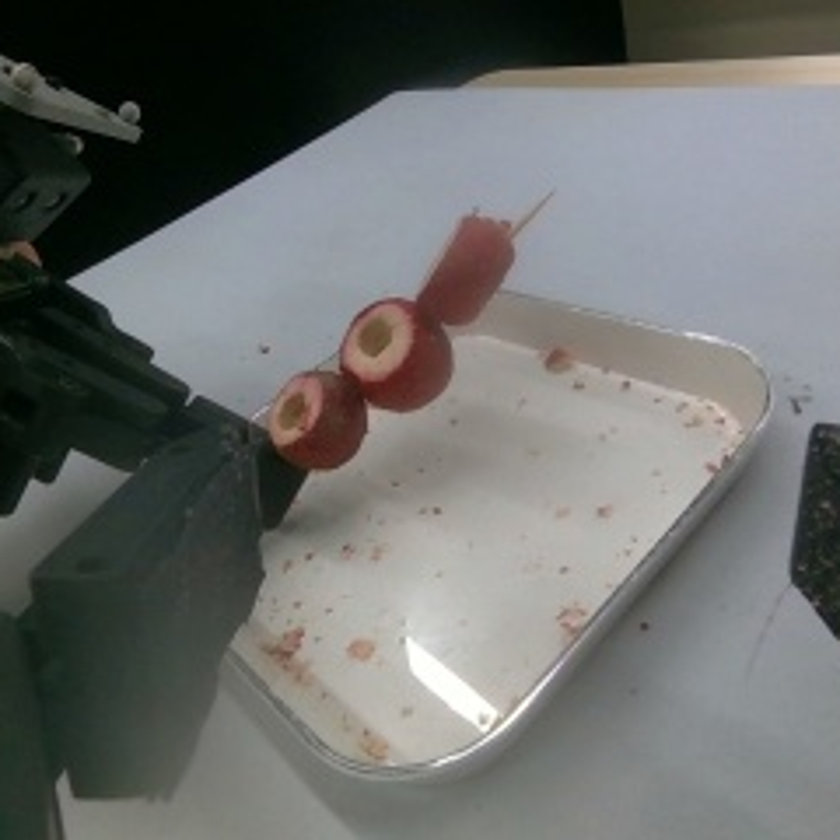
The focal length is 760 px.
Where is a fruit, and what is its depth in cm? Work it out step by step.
Pixel: (393, 348)
Opposite edges: (358, 316), (435, 393)
Size in pixels = √((435 - 358)² + (393 - 316)²) = 109 px
Physical size ≈ 2.9 cm
Depth = focal length · physical size / size in pixels = 760 · 2.9 / 109 = 20.2 cm
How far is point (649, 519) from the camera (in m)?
0.193
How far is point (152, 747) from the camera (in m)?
0.071
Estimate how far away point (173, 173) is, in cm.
120.1
